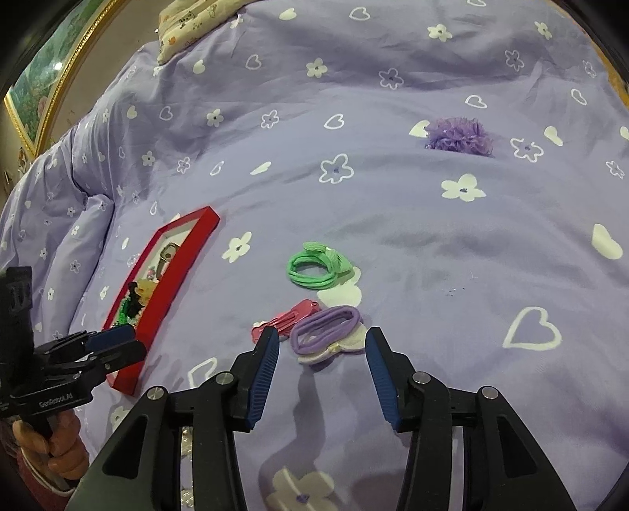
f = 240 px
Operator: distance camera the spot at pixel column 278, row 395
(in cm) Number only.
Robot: 14.6
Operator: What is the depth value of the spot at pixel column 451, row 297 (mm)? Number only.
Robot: 141
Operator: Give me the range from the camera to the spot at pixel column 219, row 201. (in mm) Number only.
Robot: 360
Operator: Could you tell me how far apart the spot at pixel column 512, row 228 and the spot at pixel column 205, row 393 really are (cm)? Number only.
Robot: 21.2
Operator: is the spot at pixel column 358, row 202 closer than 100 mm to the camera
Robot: no
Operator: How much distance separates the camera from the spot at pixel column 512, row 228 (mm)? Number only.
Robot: 140
